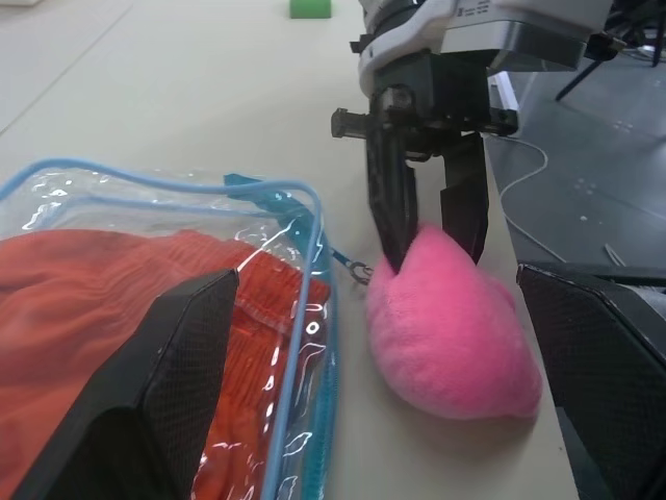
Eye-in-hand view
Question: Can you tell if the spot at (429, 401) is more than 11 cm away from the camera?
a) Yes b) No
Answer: a) Yes

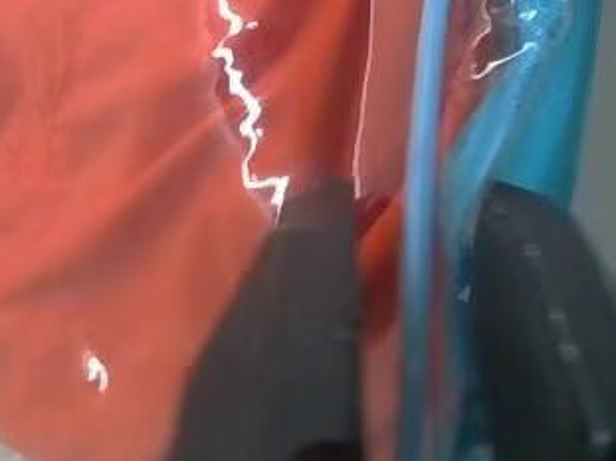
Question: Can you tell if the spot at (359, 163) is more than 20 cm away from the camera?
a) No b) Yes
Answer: a) No

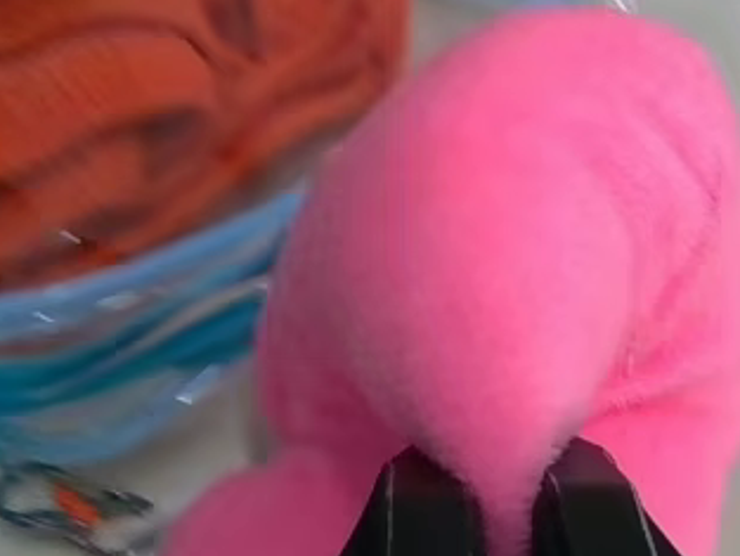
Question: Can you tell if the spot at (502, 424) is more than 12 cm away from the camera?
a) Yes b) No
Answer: b) No

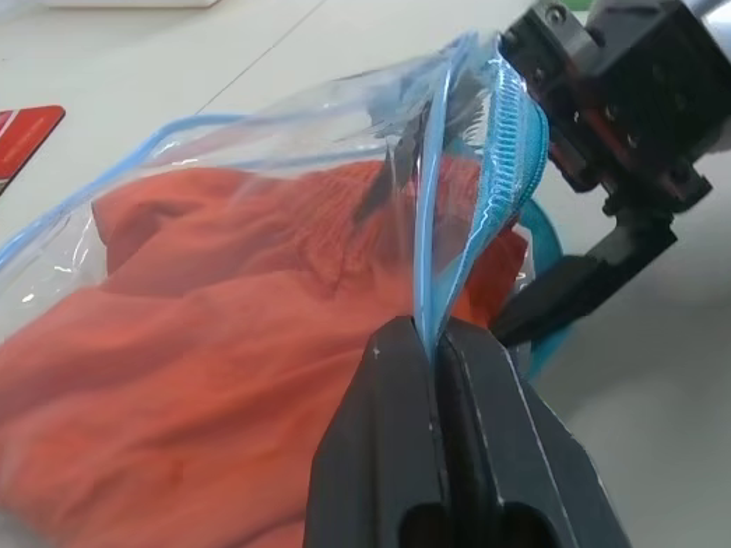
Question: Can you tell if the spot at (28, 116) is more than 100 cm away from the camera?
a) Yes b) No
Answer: b) No

